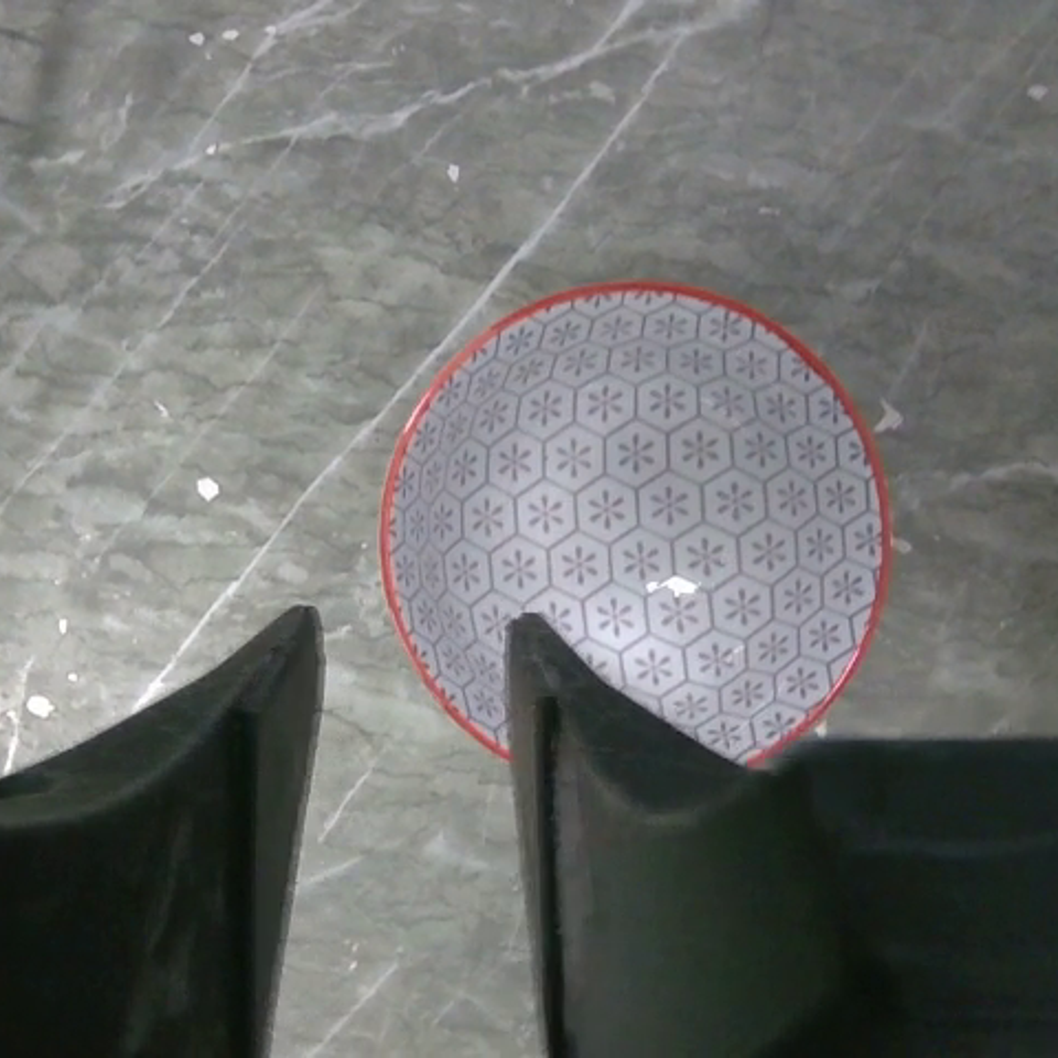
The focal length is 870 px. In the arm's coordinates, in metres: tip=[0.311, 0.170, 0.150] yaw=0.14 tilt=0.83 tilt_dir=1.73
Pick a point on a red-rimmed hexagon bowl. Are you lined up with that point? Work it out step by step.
Red-rimmed hexagon bowl: pixel (638, 519)
Where the gripper would land, going straight down: (440, 574)
Error right in the image ~ 0.054 m
Error up in the image ~ 0.013 m
Image right, in the arm's axes = (cos(yaw), sin(yaw)) = (cos(0.14), sin(0.14)) = (0.990, 0.140)
Image up, in the arm's axes = (-sin(yaw), cos(yaw)) = (-0.140, 0.990)
Move = error right * image right + error up * image up = 0.054 * (0.990, 0.140) + 0.013 * (-0.140, 0.990) = (0.052, 0.020) m
Target = tip + move = (0.311, 0.170) + (0.052, 0.020) = (0.363, 0.190) m
Length of the move = sqrt(0.052**2 + 0.020**2) = 0.056 m
Lined up (within 0.02 m)? 0.056 >= 0.02, so no
